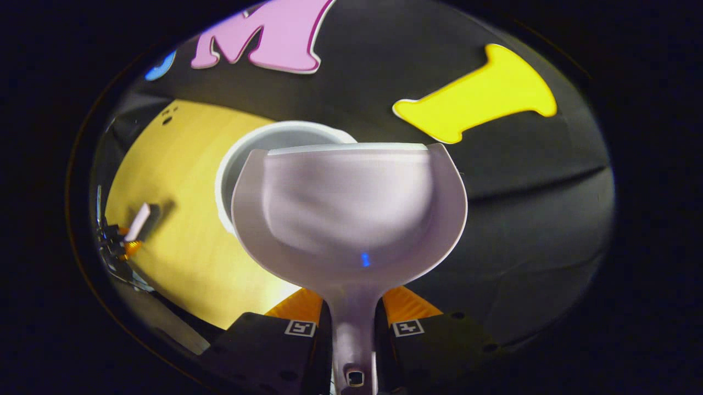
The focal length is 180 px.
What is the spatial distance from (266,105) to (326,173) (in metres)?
0.42

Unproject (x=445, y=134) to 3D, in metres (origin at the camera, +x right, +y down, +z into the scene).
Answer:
(0.186, -0.154, 0.293)

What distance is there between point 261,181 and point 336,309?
0.504 ft

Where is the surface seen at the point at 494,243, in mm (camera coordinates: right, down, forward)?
(471, 159, 426)

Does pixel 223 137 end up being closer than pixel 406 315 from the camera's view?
No

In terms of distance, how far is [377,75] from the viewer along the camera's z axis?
0.21 m

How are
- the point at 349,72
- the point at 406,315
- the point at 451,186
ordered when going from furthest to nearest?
1. the point at 349,72
2. the point at 451,186
3. the point at 406,315

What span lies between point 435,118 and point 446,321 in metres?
0.33

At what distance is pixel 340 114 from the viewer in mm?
355

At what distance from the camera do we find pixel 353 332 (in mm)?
75

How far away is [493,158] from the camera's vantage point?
0.30m

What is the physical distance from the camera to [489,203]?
449mm

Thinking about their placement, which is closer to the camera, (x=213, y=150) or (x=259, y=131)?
(x=259, y=131)

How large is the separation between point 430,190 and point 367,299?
127 millimetres

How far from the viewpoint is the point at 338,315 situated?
86 mm

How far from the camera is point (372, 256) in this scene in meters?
0.15

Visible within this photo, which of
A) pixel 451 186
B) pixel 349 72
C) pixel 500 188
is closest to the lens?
pixel 451 186

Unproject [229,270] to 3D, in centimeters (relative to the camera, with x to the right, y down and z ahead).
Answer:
(-31.8, 20.3, 34.0)

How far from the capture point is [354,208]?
166mm

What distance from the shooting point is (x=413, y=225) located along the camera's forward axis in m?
0.16

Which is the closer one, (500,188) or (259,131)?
(259,131)

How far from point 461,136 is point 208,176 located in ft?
2.12

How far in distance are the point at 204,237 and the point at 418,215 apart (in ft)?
1.65
